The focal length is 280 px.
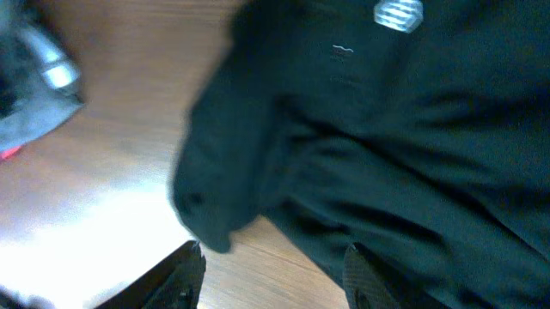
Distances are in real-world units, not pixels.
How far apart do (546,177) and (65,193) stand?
560mm

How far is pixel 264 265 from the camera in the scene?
1.004 ft

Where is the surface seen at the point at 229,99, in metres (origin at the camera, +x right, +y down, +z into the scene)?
(-0.043, -0.055, 0.280)

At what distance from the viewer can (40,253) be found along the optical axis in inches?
17.61

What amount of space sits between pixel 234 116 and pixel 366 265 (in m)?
0.221

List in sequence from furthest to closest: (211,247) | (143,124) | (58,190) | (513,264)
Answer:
1. (58,190)
2. (143,124)
3. (211,247)
4. (513,264)

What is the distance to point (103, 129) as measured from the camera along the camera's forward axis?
378 millimetres

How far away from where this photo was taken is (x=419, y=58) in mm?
237

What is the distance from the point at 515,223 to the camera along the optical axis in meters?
0.219

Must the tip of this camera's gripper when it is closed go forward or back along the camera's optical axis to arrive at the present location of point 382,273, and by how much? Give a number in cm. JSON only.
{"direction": "back", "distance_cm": 2.6}

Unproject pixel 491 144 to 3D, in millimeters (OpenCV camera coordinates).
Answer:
(177, -7, 223)

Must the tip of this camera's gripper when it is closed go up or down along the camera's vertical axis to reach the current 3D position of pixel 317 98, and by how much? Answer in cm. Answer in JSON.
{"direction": "up", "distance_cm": 8.8}

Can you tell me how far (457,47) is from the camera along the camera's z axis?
226mm

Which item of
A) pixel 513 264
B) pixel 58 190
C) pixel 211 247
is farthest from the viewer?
pixel 58 190

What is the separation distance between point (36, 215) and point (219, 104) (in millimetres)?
394

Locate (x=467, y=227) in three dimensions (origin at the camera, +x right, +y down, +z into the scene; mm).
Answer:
(165, 62, 233)

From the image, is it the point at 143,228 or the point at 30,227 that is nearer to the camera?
the point at 143,228

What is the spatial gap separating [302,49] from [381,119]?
0.329 ft

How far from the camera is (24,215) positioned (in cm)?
45.5

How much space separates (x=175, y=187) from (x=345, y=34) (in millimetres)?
237

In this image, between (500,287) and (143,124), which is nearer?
(500,287)

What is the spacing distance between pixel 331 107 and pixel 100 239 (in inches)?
14.53

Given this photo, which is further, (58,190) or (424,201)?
(58,190)

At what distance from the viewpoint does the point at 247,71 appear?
0.281 meters

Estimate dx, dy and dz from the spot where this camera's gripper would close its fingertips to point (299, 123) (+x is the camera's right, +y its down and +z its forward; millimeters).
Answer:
(26, -64, 177)

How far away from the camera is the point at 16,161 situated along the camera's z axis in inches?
17.77

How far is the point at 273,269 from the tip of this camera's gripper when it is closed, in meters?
0.226
